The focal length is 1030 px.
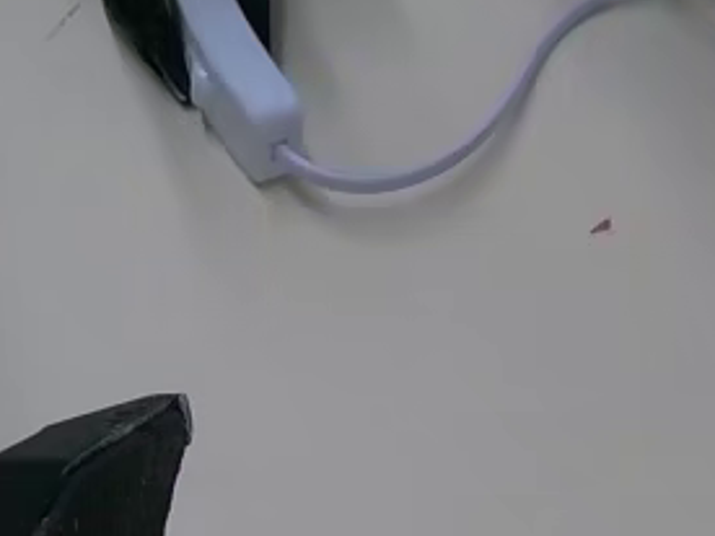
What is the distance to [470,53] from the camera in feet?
0.94

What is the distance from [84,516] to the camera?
77 millimetres

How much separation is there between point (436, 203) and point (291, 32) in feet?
0.23

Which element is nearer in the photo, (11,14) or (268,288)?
(268,288)

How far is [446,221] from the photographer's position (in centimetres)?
25.4

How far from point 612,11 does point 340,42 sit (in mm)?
81

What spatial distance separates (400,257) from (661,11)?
0.12m

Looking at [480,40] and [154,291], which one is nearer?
[154,291]

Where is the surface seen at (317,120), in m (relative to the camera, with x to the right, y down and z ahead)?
(-0.010, -0.038, 0.271)

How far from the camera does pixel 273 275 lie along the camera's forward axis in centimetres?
24.4

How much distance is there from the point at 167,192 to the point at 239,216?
1.9 cm

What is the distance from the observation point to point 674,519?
0.21 m

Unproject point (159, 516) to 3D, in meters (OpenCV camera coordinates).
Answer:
(-0.019, 0.023, 0.097)

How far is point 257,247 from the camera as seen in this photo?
248mm

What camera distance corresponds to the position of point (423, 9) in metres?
0.29

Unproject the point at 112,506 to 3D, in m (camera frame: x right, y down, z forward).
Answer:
(-0.020, 0.019, 0.084)

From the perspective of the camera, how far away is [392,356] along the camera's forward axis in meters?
0.23

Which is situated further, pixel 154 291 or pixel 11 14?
pixel 11 14

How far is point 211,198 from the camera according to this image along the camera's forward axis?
0.839ft

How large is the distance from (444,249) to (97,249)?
0.269ft

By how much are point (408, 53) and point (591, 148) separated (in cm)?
5.8
